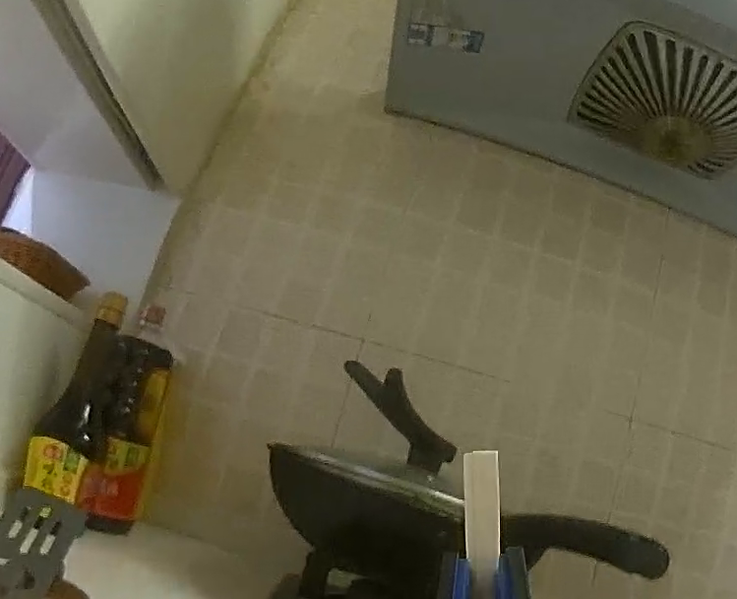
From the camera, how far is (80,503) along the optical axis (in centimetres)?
57.7

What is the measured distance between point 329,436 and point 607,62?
0.681m

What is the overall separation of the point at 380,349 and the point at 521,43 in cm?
49.9

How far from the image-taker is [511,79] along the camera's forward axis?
883mm

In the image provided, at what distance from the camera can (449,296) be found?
0.943 meters

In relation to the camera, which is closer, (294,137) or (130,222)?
(130,222)

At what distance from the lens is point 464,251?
96.4cm

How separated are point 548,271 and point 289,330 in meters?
0.423

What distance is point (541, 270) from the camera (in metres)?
0.958

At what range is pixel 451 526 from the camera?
45.6cm

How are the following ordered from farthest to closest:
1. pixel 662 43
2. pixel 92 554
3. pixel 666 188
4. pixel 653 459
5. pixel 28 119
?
1. pixel 666 188
2. pixel 653 459
3. pixel 28 119
4. pixel 662 43
5. pixel 92 554

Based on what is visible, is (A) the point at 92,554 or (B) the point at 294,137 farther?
(B) the point at 294,137

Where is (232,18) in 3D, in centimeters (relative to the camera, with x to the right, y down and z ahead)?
(-23.1, -45.5, 88.6)

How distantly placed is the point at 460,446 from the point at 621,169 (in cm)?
54.8

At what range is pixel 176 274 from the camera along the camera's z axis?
0.950m

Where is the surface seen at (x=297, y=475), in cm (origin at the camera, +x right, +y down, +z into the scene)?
(-6.7, 15.6, 53.1)

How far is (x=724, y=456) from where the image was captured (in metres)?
0.871

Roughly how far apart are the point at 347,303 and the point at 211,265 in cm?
23.2

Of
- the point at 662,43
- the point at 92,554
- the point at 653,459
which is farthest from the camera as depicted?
the point at 653,459

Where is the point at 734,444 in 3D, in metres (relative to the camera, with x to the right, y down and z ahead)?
(0.623, 0.231, 0.877)

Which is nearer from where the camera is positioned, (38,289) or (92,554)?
(92,554)

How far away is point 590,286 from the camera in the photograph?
952 mm

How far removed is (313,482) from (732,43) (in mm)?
721
